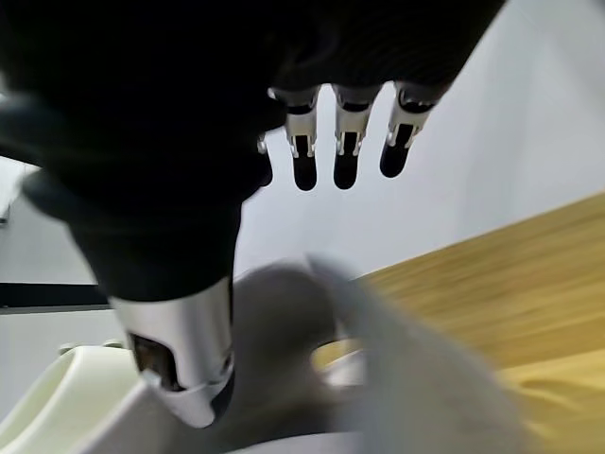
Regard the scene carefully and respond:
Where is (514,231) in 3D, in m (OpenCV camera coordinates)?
(0.135, -0.007, 0.176)

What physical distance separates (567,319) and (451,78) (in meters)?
0.15

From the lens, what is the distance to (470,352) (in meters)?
0.16

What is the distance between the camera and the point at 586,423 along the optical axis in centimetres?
11.9

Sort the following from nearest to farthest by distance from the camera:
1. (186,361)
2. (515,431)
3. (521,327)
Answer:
(186,361) → (515,431) → (521,327)

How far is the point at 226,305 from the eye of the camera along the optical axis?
0.07 meters

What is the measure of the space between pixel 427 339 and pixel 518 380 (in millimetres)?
53

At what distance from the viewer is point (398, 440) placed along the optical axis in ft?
0.36

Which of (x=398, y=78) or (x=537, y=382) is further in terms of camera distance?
(x=537, y=382)

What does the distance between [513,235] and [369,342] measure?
5.20 inches

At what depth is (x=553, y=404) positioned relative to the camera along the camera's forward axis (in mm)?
131

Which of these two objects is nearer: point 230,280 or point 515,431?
point 230,280

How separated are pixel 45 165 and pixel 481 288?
0.660 ft

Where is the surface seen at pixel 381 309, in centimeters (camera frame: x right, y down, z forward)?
(3.8, 2.8, 12.1)

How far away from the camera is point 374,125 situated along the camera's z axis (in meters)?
0.30

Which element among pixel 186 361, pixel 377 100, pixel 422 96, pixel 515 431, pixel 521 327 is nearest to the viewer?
pixel 186 361

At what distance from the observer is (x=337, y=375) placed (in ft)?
0.55

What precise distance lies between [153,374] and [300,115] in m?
0.10

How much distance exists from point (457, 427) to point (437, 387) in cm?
2.4

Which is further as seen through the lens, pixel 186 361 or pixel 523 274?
pixel 523 274

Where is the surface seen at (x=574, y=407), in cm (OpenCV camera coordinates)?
(12.5, 7.2, 12.6)

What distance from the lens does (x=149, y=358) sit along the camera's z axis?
2.51 inches

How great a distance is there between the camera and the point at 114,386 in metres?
0.18
